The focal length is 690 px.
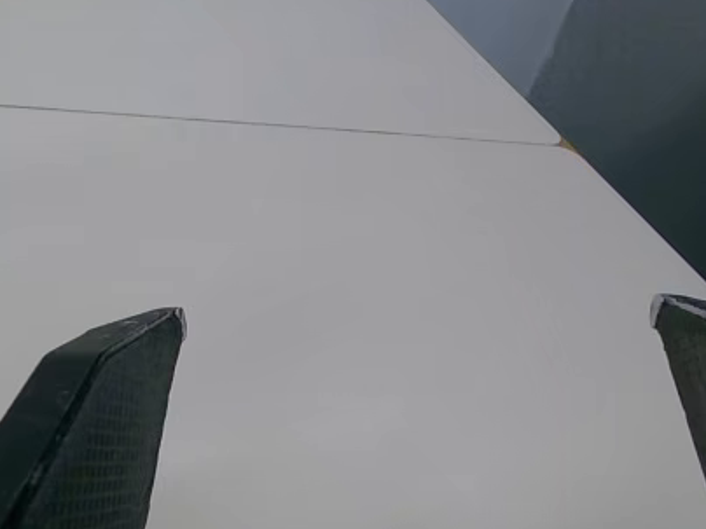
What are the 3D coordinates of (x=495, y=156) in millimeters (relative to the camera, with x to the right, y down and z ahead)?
(75, -57, 361)

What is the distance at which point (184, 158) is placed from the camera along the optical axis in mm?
278

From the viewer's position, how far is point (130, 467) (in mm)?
82

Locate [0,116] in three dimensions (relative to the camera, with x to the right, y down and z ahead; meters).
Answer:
(-0.137, -0.058, 0.266)

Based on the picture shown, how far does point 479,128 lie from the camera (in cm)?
38.1

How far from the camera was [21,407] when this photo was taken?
69 mm

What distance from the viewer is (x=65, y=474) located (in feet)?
0.214

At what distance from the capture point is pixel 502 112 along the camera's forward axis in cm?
41.1

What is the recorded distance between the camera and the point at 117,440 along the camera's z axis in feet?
0.256

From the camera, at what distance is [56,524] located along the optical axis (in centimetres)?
6.4

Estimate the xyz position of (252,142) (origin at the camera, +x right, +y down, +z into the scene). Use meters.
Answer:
(-0.044, -0.054, 0.302)

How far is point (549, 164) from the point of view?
0.368m
